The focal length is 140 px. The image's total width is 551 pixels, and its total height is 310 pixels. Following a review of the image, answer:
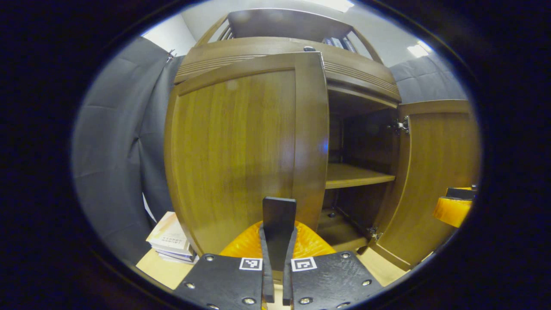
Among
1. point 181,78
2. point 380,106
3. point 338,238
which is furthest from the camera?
point 338,238

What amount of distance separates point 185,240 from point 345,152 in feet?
2.66

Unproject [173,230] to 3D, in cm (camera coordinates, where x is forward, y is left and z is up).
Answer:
(35.6, 40.3, -33.0)

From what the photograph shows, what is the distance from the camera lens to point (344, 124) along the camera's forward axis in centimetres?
61.6

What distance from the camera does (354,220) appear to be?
19.03 inches

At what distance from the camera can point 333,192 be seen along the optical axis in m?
0.68

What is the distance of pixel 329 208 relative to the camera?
685mm

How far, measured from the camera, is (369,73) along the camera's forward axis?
0.23 m

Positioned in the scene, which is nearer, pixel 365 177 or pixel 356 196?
pixel 365 177

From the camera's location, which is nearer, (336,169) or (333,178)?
(333,178)

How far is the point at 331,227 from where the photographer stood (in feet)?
1.64

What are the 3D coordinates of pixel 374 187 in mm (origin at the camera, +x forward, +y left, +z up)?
(392, -361, -125)

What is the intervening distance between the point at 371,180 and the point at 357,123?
33.5 cm

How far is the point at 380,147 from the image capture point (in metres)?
0.36

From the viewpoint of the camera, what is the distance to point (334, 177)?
12.90 inches

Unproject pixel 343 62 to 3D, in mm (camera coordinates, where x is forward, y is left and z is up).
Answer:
(229, -168, 265)

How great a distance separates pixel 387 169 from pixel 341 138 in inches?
13.70

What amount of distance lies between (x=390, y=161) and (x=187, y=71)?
2.014 ft

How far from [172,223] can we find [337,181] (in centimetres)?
65.5

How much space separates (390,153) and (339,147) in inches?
13.23

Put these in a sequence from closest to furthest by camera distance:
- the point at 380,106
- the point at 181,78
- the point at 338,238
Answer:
the point at 181,78
the point at 380,106
the point at 338,238

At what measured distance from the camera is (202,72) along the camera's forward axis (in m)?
0.20

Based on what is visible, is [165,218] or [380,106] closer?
[380,106]
